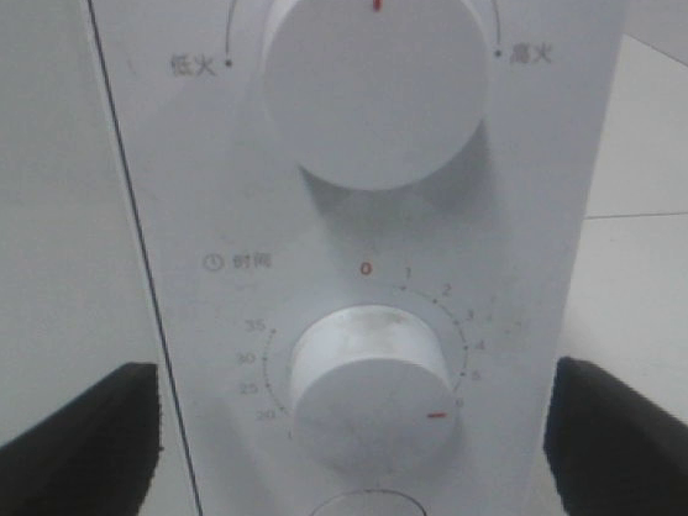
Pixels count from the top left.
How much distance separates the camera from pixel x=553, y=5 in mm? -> roughly 111 millimetres
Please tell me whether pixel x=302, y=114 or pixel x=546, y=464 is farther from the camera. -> pixel x=546, y=464
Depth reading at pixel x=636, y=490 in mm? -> roughly 90 millimetres
